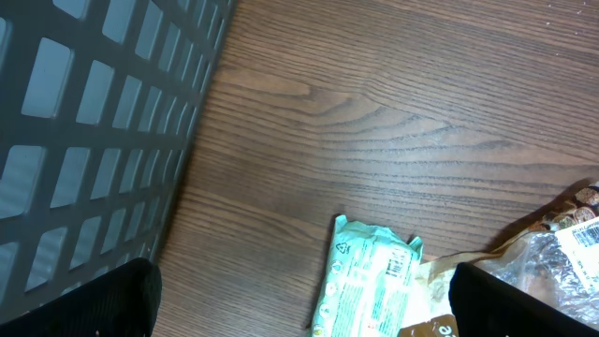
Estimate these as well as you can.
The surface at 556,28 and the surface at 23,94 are 0.373 m apart.
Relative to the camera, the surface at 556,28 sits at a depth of 0.265 m.
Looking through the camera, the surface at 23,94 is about 0.108 m away.
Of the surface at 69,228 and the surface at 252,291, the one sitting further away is the surface at 252,291.
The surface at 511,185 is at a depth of 0.270 m.
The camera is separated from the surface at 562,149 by 0.266 m.
